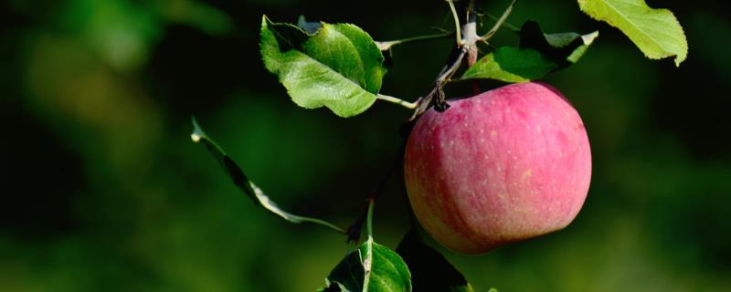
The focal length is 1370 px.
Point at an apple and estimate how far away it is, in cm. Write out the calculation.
Location: (497, 168)
Edges: (409, 201), (585, 133)
Span in the image = sqrt((585 - 409)**2 + (201 - 133)**2) = 189 px
Actual span ~ 7.5 cm
Depth = focal length * actual span / span in the image = 1370 * 7.5 / 189 = 54.4 cm
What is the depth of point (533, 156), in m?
0.541
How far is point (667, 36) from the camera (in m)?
0.524
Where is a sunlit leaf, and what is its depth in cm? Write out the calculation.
Location: (324, 65)
Edges: (261, 40), (380, 87)
Span in the image = sqrt((380 - 261)**2 + (87 - 40)**2) = 128 px
Actual span ~ 5.0 cm
Depth = focal length * actual span / span in the image = 1370 * 5.0 / 128 = 53.5 cm
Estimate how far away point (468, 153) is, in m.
0.539
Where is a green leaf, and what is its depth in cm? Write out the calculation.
Location: (247, 183)
Edges: (190, 134), (344, 233)
Span in the image = sqrt((344 - 190)**2 + (233 - 134)**2) = 183 px
Actual span ~ 7.5 cm
Depth = focal length * actual span / span in the image = 1370 * 7.5 / 183 = 56.1 cm
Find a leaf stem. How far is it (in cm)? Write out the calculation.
Location: (409, 39)
Edges: (376, 45), (453, 33)
Span in the image = sqrt((453 - 376)**2 + (45 - 33)**2) = 78 px
Actual span ~ 3.3 cm
Depth = focal length * actual span / span in the image = 1370 * 3.3 / 78 = 58.0 cm
